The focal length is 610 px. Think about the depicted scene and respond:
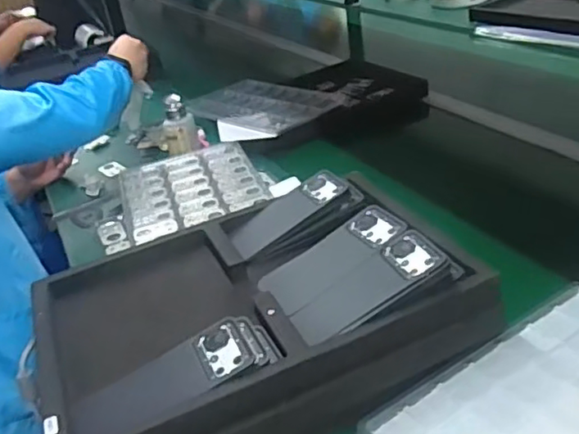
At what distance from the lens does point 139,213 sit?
0.983 m

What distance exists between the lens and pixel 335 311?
57.7 cm

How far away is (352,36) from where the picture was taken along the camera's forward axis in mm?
2426

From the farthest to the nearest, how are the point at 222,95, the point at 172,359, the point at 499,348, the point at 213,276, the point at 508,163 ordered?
the point at 222,95
the point at 508,163
the point at 213,276
the point at 499,348
the point at 172,359

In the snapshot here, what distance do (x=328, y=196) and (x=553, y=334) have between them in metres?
0.292

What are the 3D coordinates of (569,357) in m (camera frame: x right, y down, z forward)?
(0.275, 0.136, 0.597)

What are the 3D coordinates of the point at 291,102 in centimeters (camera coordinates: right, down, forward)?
(0.6, -25.2, 131.7)

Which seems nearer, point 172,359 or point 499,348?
point 172,359

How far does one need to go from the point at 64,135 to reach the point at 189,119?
0.284 meters

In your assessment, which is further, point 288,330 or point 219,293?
point 219,293

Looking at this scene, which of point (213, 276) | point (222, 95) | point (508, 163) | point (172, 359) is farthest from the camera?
point (222, 95)

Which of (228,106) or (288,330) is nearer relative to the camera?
(288,330)

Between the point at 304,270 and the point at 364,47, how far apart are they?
1905mm

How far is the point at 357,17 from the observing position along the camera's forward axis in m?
2.325

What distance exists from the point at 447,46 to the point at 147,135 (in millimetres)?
1050

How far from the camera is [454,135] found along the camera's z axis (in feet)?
4.418

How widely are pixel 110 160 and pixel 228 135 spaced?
273mm

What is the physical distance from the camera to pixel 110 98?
3.375 feet

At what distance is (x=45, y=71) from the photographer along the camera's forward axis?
1.862 meters

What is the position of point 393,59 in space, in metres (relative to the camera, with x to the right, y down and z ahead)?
(0.373, -0.567, 2.139)

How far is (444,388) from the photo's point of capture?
584mm

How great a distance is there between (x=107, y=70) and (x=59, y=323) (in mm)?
582

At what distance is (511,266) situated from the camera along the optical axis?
0.852m
